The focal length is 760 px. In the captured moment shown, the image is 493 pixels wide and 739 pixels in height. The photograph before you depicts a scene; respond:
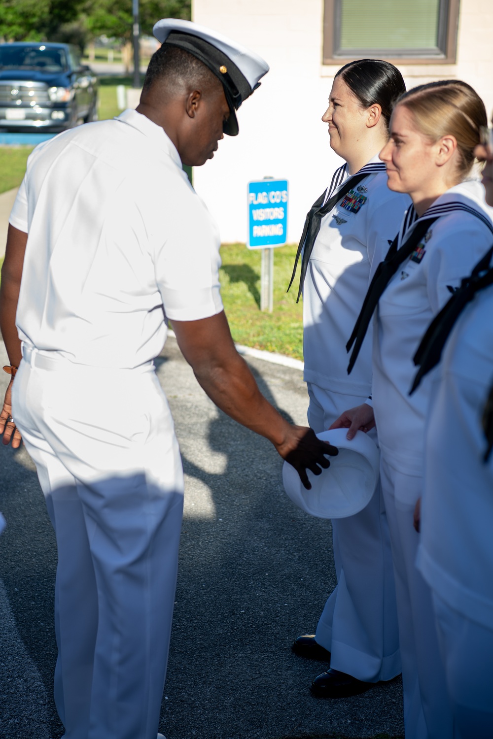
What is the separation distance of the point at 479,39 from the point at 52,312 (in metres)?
9.33

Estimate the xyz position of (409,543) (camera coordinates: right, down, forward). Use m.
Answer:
(0.46, 0.50, 2.18)

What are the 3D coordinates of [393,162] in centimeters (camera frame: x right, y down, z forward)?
(41, -58, 212)

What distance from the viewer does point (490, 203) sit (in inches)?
63.4

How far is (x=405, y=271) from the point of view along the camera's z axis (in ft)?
6.68

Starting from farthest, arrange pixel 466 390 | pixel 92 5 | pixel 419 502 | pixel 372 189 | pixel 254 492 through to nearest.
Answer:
1. pixel 92 5
2. pixel 254 492
3. pixel 372 189
4. pixel 419 502
5. pixel 466 390

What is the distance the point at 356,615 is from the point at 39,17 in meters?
43.2

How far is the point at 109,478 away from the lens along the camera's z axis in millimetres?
2186

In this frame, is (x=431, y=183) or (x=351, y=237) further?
(x=351, y=237)

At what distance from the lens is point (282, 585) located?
3557 millimetres

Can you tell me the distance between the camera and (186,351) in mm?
2188

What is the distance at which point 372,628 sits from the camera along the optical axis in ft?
9.59

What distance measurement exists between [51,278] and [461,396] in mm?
1175

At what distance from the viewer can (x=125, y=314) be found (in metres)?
2.09

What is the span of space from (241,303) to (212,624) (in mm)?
5110

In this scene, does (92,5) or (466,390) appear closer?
(466,390)

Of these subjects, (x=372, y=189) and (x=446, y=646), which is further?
(x=372, y=189)

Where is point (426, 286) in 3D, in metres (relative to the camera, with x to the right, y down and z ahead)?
(0.47, -0.22, 1.99)

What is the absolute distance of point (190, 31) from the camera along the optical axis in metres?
2.13

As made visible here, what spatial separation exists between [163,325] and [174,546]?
67 centimetres

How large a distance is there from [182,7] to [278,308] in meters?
39.2

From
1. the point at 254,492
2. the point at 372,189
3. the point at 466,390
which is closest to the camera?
the point at 466,390

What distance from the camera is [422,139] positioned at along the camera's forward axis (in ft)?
6.70
